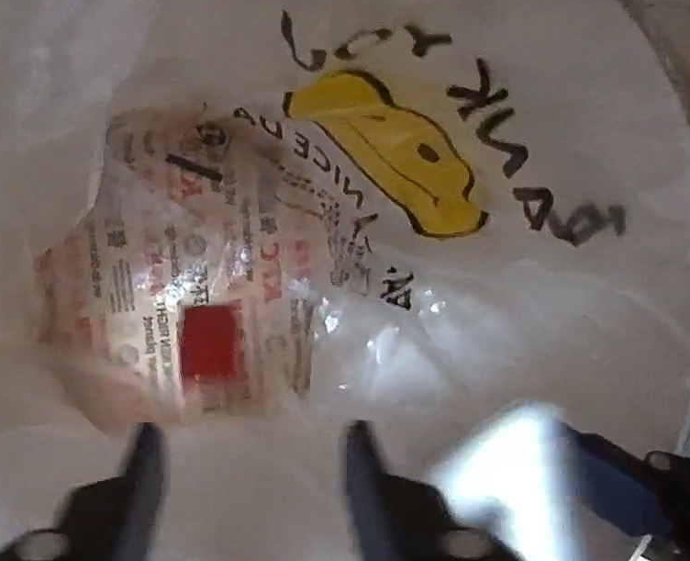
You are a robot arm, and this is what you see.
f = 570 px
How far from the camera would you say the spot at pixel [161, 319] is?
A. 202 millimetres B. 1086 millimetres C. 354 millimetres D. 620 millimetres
C.
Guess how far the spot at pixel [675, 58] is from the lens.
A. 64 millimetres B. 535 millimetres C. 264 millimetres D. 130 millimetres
D.
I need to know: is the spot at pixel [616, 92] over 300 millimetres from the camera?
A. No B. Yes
A.
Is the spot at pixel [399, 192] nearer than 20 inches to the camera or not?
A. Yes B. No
A.
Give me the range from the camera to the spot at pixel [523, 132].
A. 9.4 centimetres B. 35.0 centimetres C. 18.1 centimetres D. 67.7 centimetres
C.
